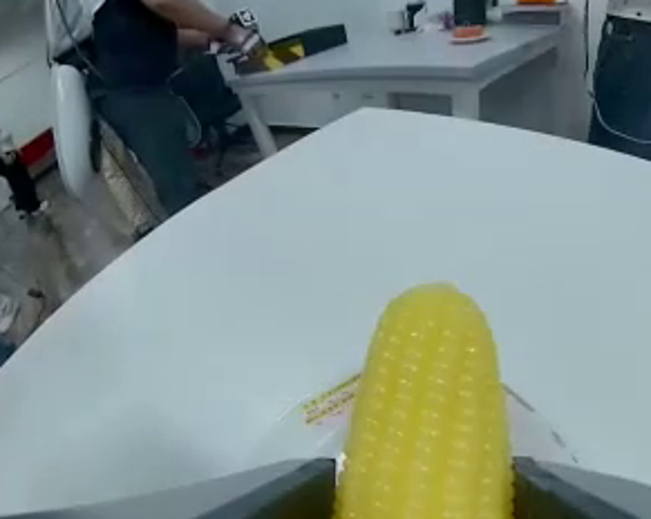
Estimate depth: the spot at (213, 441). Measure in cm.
approx. 17.7 centimetres
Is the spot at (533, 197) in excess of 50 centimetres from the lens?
no
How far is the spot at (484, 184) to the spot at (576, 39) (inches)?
approx. 55.0 inches
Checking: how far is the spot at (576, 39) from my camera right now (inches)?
approx. 39.7 inches
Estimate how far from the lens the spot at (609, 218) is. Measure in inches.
approx. 7.9 inches
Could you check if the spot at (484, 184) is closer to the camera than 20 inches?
yes
